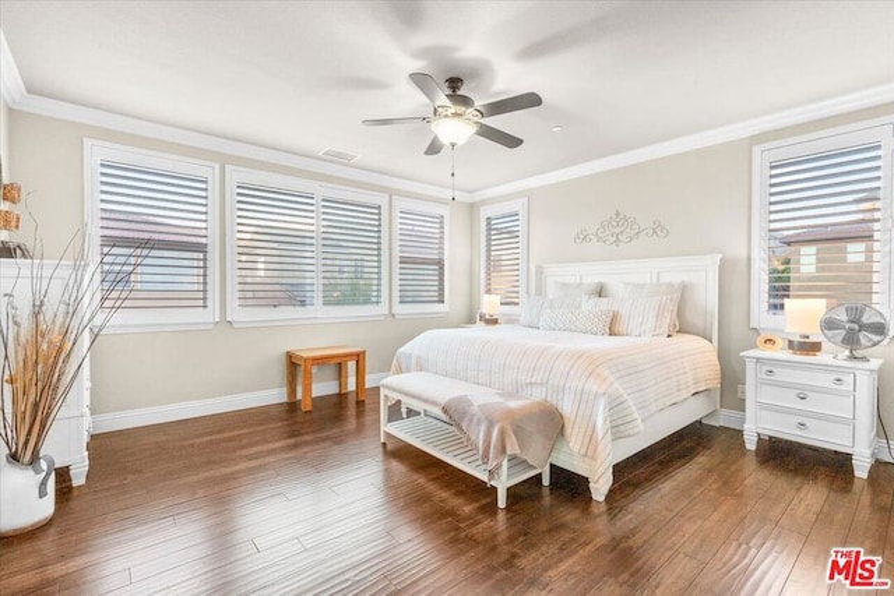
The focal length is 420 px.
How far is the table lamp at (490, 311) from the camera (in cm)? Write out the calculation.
Endpoints: (491, 293), (488, 325)
Real span ≈ 39.9 cm
Apparent span = √((491 - 488)² + (325 - 293)²) = 32 px
Depth = focal length × real span / apparent span = 420 × 39.9 / 32 = 523.7 cm
